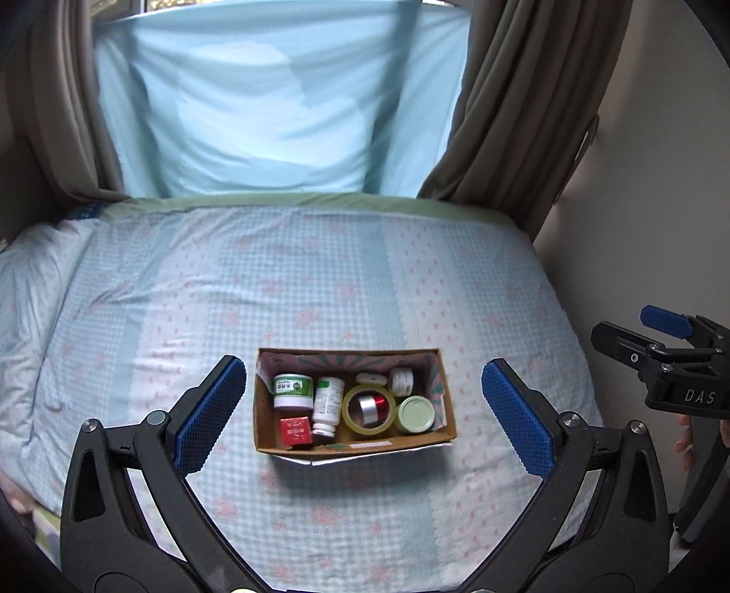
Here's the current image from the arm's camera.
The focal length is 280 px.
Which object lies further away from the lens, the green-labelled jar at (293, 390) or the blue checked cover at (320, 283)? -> blue checked cover
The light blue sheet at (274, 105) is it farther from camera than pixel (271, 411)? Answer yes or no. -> Yes.
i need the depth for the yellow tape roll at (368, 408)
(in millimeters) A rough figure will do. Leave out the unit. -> 447
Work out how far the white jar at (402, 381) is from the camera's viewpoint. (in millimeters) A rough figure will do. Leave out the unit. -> 477
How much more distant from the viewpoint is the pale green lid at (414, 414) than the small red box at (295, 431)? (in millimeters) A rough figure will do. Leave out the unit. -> 101
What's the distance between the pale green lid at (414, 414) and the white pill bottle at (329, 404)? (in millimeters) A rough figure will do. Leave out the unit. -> 152
